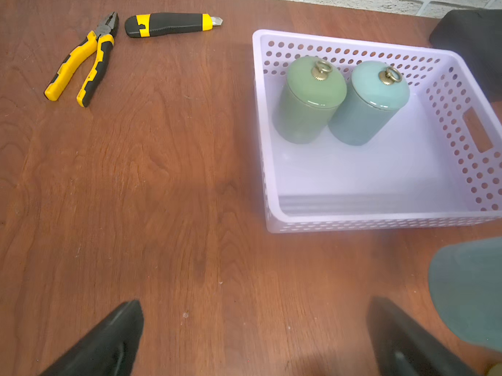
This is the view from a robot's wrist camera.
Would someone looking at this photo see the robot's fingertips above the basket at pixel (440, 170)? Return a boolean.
False.
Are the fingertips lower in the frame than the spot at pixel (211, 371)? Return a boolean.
False.
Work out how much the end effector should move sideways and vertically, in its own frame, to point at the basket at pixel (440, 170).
The sideways and vertical offset from the gripper's axis to the basket at pixel (440, 170) is 29.1 cm right and 9.0 cm down.
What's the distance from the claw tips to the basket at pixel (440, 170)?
The gap is 41.5 cm.
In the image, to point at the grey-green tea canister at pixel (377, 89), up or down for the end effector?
Head up to aim at the grey-green tea canister at pixel (377, 89).
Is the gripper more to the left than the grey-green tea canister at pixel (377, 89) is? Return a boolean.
True
